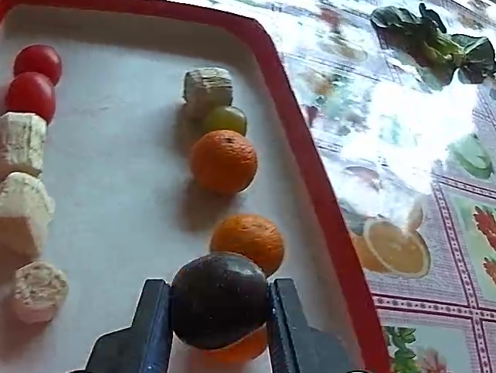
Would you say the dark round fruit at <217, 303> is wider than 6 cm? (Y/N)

N

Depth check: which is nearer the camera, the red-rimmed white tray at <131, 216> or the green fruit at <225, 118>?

The red-rimmed white tray

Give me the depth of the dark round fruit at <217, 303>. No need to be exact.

11 cm

